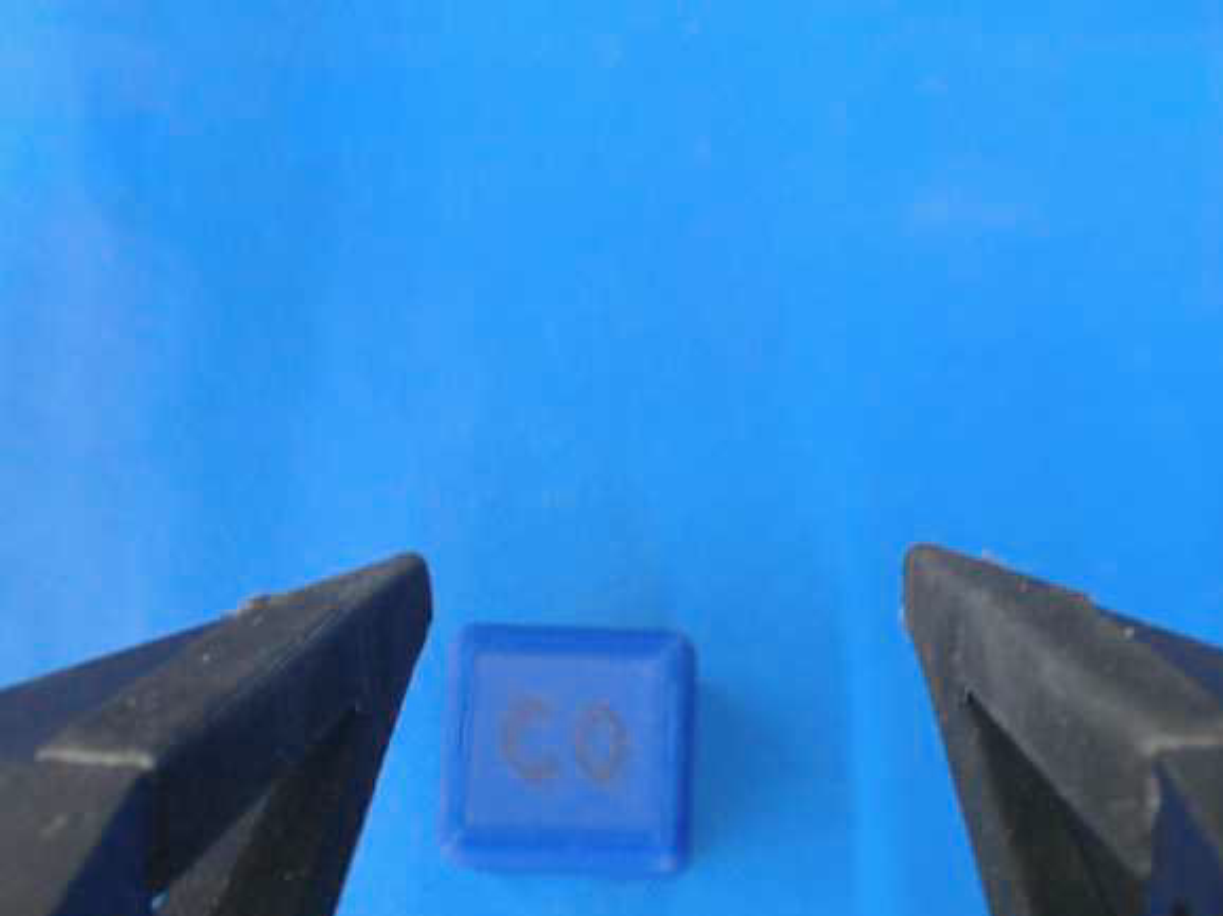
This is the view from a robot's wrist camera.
Prompt: How wide do my fingers need to spread to hold the blue block?
Response: About 1.6 inches.

Prompt: Tell me the distance from the viewpoint to the blue block.
Response: About 8.7 inches.

